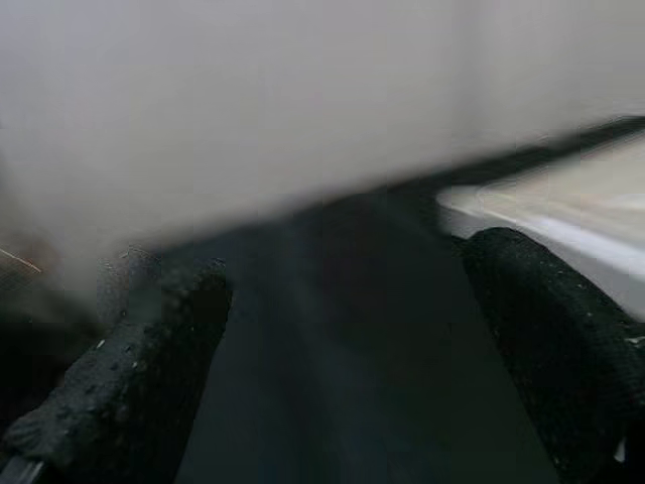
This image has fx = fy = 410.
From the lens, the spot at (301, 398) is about 29 centimeters away.
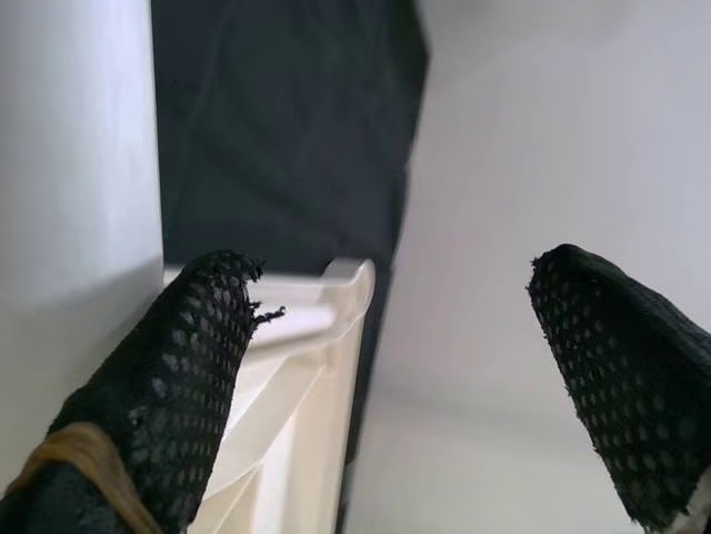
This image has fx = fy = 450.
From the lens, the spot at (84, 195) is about 7 centimeters away.
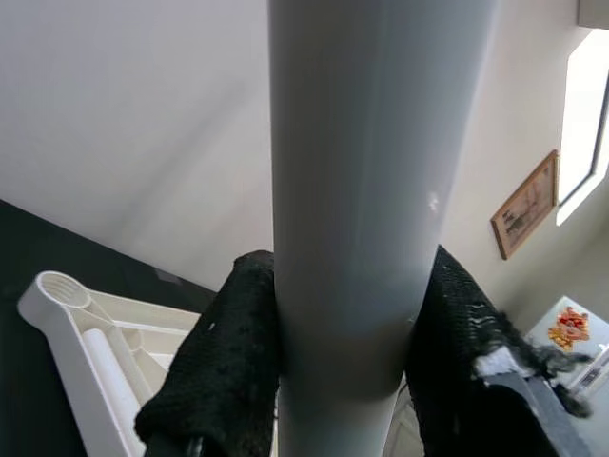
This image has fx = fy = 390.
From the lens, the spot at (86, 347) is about 36 centimeters away.
